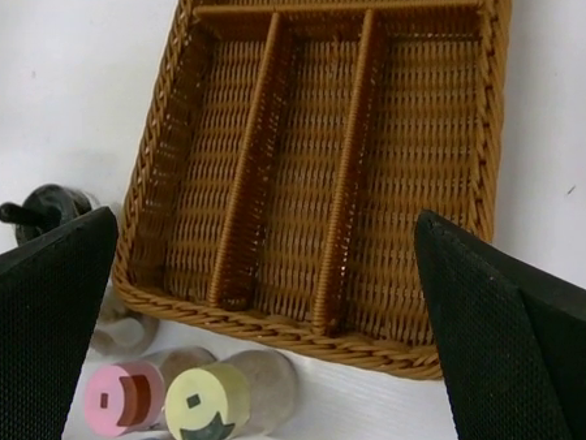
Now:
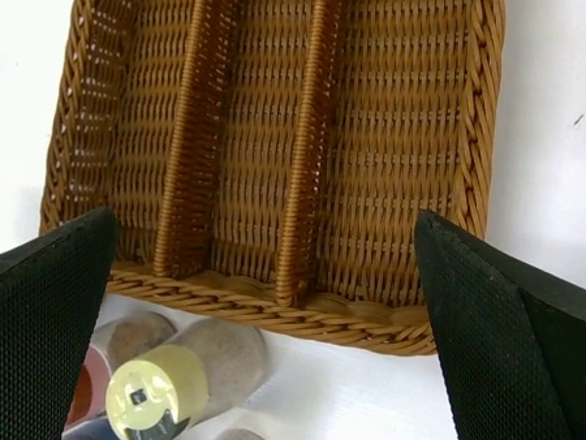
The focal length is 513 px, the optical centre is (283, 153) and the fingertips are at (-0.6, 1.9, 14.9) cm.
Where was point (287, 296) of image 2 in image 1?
[321, 325]
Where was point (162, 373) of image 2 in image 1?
[215, 380]
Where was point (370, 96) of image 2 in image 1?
[396, 166]
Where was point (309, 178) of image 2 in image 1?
[343, 229]
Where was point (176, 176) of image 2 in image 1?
[232, 222]
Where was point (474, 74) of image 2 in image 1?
[480, 148]
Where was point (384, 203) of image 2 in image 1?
[406, 255]
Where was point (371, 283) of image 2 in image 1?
[394, 325]
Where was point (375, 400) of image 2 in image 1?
[393, 436]
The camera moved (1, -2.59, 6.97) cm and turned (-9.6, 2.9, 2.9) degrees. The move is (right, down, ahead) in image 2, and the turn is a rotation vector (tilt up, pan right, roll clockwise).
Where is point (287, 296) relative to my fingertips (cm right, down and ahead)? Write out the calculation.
In image 1: (321, 325)
Lens distortion: small
Without the rotation = (321, 325) rotated by (9.6, -2.9, -2.9) degrees = (300, 232)
Parallax in y = 232 − 296 = -64 px
Pixels from centre = 232 − 153 = 79 px
Depth = (focal length × move down − pixels from centre × move ahead) ÷ parallax = (513 × (-2.59) − 79 × 6.97) ÷ (-64) = (-1328.67 − 550.63) ÷ (-64) = -1879.3 ÷ (-64) = 29.4 cm
Right of the camera = (x − centre x) × depth ÷ focal length = (287 − 283) × 29.4 ÷ 513 = 0.2 cm
Down from the camera = (y − centre y) × depth ÷ focal length = (296 − 153) × 29.4 ÷ 513 = 8.2 cm
From the fingertips = (right, down, depth) − fingertips = (0.2, 8.2, 29.4) − (-0.6, 1.9, 14.9) = (0.8, 6.3, 14.5) cm
Between the fingers? no
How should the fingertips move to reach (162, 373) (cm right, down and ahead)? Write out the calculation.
In image 1: (215, 380)
Lens distortion: small
Without the rotation = (215, 380) rotated by (9.6, -2.9, -2.9) degrees = (202, 288)
Parallax in y = 288 − 373 = -85 px
Pixels from centre = 288 − 153 = 135 px
Depth = (focal length × move down − pixels from centre × move ahead) ÷ parallax = (513 × (-2.59) − 135 × 6.97) ÷ (-85) = (-1328.67 − 940.95) ÷ (-85) = -2269.62 ÷ (-85) = 26.7 cm
Right of the camera ≈ -6.4 cm
Down from the camera ≈ 11.6 cm
From the fingertips = (right, down, depth) − fingertips = (-6.4, 11.6, 26.7) − (-0.6, 1.9, 14.9) = (-5.8, 9.7, 11.8) cm
Between the fingers? no
